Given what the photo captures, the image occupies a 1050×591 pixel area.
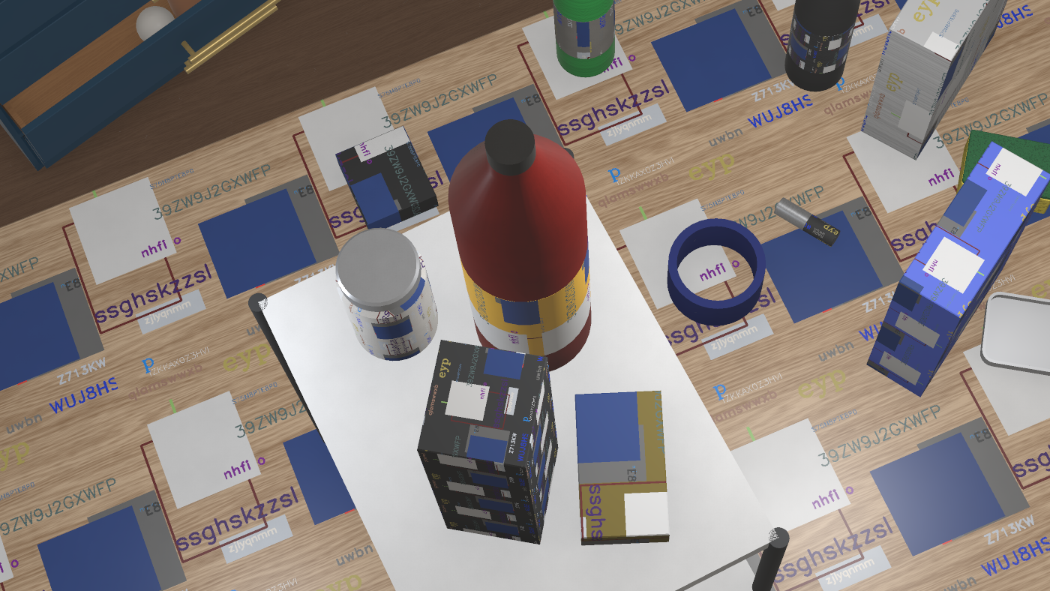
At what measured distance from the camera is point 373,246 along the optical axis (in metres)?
1.282

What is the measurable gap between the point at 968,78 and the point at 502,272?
83.7 cm

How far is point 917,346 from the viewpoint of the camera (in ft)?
5.344

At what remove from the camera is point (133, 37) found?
105.06 inches

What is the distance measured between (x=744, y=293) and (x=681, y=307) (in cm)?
6.8

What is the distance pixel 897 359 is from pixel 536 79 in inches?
18.51

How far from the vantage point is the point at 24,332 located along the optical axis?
1.798 metres

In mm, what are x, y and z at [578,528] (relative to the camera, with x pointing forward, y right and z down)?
(1325, 39, 169)

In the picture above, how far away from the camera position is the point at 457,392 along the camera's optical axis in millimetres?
1145

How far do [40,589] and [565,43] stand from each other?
0.727 meters

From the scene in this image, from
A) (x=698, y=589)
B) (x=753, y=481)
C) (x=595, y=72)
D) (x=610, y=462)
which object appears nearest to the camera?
(x=610, y=462)

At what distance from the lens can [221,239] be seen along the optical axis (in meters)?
1.822

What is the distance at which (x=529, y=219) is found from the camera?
113.1 cm

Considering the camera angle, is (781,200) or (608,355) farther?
(781,200)

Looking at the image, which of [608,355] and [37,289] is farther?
[37,289]

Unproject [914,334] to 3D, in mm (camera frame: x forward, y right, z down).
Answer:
(1612, 343, 35)

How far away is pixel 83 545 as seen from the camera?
5.640ft

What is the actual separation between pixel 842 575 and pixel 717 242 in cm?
34.4

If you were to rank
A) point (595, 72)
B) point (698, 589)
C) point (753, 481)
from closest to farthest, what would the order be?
1. point (698, 589)
2. point (753, 481)
3. point (595, 72)

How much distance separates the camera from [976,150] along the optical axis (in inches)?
69.74

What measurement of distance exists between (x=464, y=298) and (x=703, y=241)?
17.72 inches

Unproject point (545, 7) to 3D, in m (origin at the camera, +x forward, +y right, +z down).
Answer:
(2.784, 0.031, -0.439)
